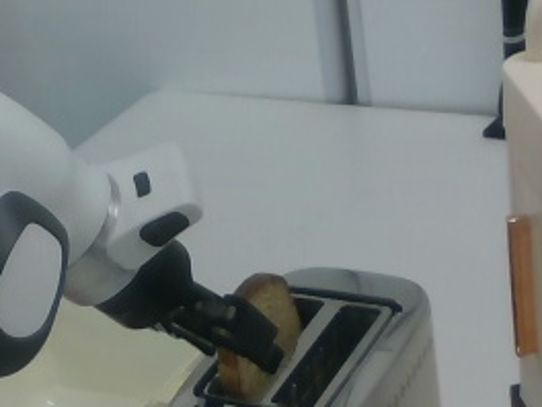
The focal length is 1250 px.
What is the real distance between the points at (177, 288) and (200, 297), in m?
0.024
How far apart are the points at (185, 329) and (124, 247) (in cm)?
11.6
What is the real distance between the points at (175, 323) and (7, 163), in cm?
21.5
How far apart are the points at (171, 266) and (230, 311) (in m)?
0.053
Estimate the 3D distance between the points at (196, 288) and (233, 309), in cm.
3.1
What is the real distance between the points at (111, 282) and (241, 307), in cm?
10.1
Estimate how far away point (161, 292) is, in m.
0.867
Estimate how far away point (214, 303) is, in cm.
88.9
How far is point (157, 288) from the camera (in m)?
0.864
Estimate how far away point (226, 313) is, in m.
0.878
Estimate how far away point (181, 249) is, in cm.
88.8
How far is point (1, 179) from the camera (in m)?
0.752
